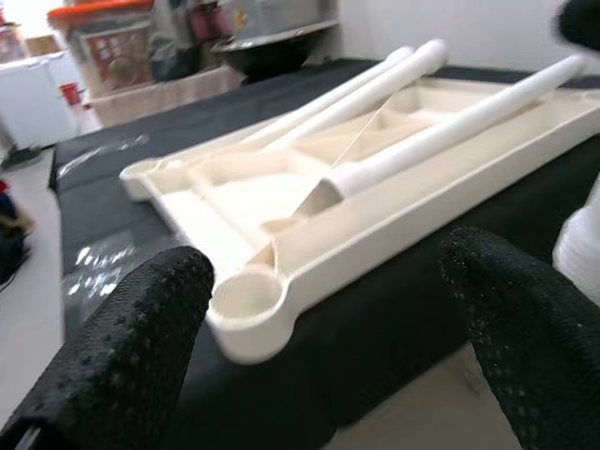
Operator: the camera and the spot at pixel (60, 198) less than 900 mm apart? Yes or no?
Robot: Yes
Operator: the camera and the spot at pixel (295, 285) less than 300 mm apart? Yes or no?
Robot: Yes
Operator: the camera and the spot at pixel (69, 35) less than 800 mm apart? Yes or no?
Robot: No
